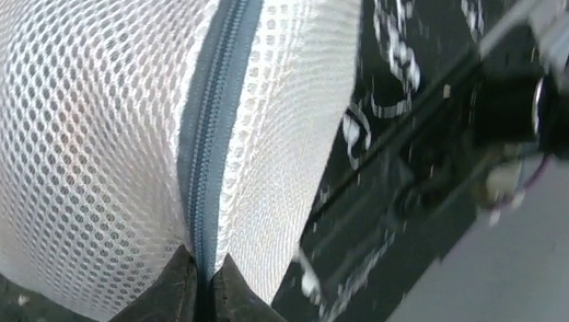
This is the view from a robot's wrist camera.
depth order the point at 241,169 vs the point at 522,233 - farther: The point at 522,233.
sensor-to-point at 116,282 distance: 5.3 inches.
the point at 560,36 camera range: 21.0 inches.
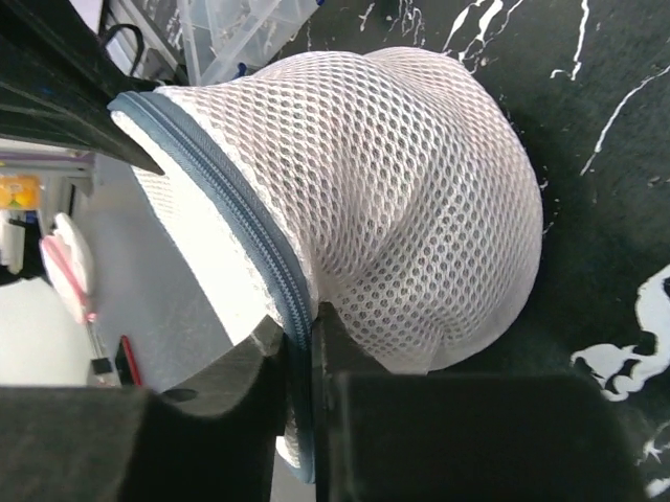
depth order the point at 590,245 vs the point at 288,295 - farther: The point at 590,245.
sensor-to-point at 269,367 distance: 3.5 inches.
the point at 438,351 camera range: 6.7 inches.
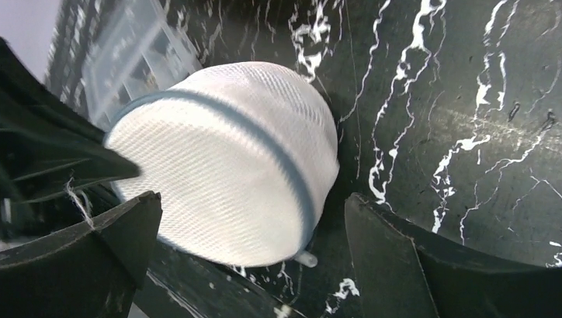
depth order the point at 375,311 vs the point at 476,294 - farther: The point at 375,311.
sensor-to-point at 243,143 distance: 7.7 inches.
the point at 479,200 camera range: 10.2 inches.
